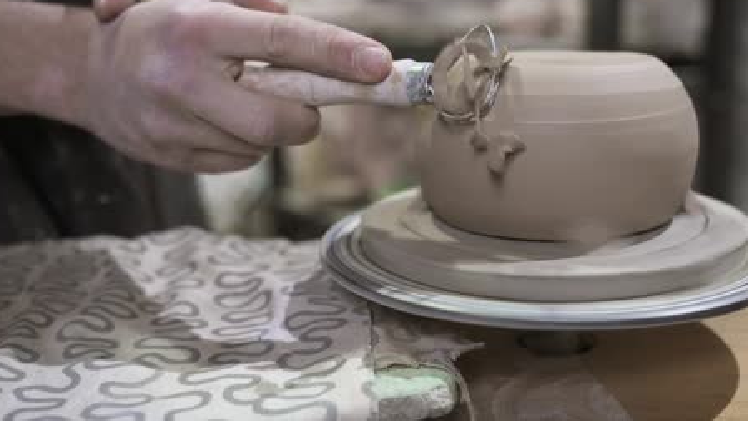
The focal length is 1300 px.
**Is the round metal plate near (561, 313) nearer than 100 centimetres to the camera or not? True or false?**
true

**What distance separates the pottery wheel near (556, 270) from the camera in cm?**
60.8 centimetres

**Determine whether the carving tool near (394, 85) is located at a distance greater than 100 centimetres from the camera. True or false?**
false

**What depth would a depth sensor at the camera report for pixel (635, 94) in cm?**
65.7 centimetres

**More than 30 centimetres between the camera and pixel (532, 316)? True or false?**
true

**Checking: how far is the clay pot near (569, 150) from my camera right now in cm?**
63.9 centimetres

